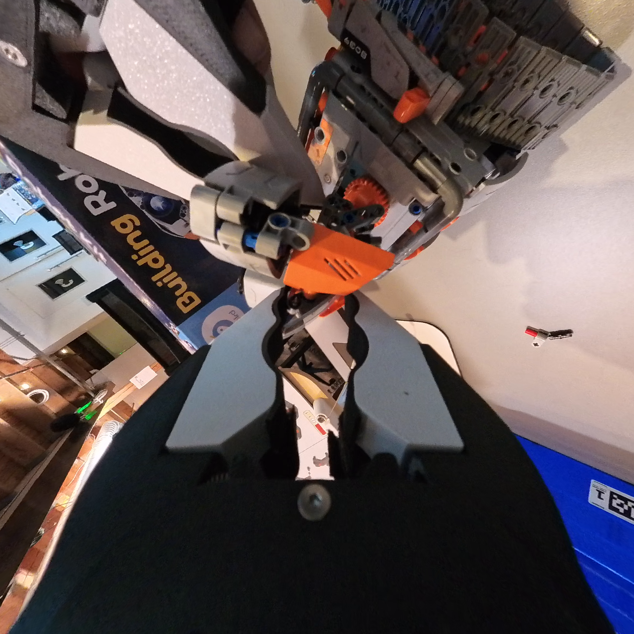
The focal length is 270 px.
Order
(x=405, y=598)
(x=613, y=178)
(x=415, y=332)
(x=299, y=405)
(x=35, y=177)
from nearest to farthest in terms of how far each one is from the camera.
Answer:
(x=405, y=598)
(x=613, y=178)
(x=35, y=177)
(x=299, y=405)
(x=415, y=332)

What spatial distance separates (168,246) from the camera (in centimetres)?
22.9

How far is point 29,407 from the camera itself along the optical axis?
15.423 feet

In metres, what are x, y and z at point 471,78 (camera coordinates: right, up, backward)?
(0.070, 0.109, -0.121)

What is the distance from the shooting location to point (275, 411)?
71 millimetres

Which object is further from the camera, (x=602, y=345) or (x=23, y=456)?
(x=23, y=456)

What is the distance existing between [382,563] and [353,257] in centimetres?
8.4

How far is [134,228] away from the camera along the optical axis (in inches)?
8.50

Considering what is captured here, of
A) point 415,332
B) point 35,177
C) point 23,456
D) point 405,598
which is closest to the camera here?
point 405,598

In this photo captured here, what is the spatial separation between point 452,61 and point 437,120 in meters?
0.028

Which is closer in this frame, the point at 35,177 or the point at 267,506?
the point at 267,506

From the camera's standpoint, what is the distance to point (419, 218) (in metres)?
0.142

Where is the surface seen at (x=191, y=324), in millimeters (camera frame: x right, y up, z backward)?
(-111, -7, -236)

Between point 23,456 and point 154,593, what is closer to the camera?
point 154,593

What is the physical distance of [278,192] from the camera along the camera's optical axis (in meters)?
0.084

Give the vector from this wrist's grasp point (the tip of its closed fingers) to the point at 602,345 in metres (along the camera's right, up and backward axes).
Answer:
(0.245, -0.040, -0.077)

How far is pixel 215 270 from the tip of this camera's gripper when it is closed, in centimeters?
14.0

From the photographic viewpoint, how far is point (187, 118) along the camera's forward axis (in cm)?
8.8

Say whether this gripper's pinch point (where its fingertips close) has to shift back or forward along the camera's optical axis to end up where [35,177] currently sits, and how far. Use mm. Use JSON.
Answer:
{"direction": "forward", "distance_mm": 35}

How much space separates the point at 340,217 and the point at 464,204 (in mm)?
66

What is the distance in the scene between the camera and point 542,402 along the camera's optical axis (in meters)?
0.312

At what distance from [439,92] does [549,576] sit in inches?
6.03

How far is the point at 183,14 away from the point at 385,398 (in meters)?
0.109

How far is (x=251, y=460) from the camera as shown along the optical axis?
59 millimetres

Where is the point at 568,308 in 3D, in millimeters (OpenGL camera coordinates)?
(215, 7, -227)

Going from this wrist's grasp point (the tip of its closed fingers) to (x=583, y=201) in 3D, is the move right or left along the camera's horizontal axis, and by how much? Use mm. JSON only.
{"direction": "right", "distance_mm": 179}

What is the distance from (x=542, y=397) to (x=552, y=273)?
0.170 meters
